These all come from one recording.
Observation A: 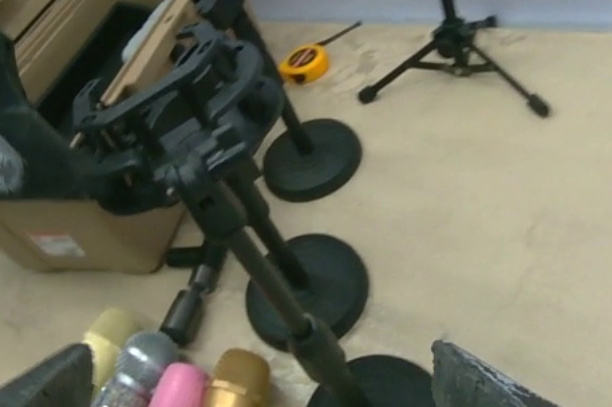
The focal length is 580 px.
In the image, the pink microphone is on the left.
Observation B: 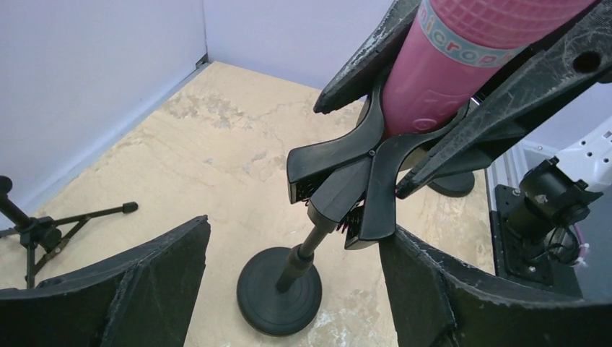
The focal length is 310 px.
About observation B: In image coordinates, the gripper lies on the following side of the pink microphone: left.
